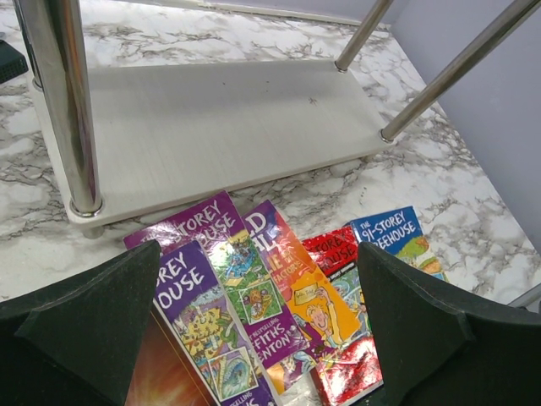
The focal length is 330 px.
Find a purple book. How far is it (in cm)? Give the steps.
Pixel: (192, 302)
Endpoints: (184, 347), (237, 320)
Size in the image = √((237 - 184)² + (347 - 320)²) = 59 px
Actual size ≈ 5.7 cm
Distance from the camera = focal length · actual size / size in the image = 330 · 5.7 / 59 = 31.9 cm
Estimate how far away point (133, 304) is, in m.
0.120
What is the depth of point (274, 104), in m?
0.496
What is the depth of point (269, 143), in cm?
45.8
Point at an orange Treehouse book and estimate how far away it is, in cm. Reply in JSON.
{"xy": [325, 320], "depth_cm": 39.8}
